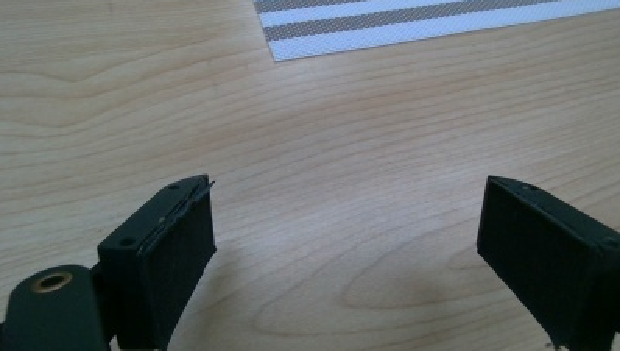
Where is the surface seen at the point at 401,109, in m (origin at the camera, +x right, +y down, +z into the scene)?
(0.042, -0.030, 0.154)

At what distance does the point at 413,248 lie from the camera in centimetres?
12.3

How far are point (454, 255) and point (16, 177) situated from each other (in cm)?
16.6

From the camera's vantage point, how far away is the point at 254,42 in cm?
17.0

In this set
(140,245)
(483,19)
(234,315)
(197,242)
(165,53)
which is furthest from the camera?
(483,19)

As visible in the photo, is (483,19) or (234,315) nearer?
(234,315)

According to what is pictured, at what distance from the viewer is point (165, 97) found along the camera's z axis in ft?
0.493

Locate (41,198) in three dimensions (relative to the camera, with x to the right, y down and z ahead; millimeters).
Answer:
(-98, 9, 125)

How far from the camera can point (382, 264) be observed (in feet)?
0.393

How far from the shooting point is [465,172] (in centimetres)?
14.0

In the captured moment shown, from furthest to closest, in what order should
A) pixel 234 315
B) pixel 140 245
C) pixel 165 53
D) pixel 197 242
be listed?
pixel 165 53 → pixel 234 315 → pixel 197 242 → pixel 140 245

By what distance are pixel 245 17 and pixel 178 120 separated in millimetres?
73

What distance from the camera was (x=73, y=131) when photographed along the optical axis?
0.139 meters

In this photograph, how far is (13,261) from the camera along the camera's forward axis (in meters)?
0.114

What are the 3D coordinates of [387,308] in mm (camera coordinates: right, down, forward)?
(26, 44, 113)

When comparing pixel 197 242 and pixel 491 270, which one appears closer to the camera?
pixel 197 242

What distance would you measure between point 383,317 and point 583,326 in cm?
5.8

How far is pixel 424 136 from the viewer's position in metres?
0.148

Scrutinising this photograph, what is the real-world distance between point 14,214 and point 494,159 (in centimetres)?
18.7

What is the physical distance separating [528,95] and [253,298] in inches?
6.24

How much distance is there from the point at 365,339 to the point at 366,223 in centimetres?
3.9

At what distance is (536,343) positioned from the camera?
109 millimetres

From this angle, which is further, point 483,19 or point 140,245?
point 483,19
